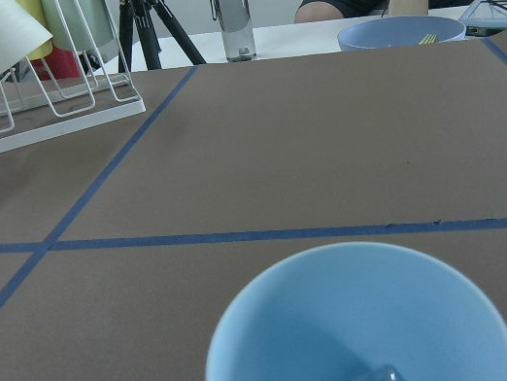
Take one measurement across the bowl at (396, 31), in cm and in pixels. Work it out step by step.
True size ≈ 19.8 cm
Edges: (338, 37), (464, 25)
Size in pixels = √((464 − 338)² + (37 − 25)²) = 127 px
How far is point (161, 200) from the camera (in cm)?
35.2
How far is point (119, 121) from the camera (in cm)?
50.6
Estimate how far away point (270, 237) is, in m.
0.298
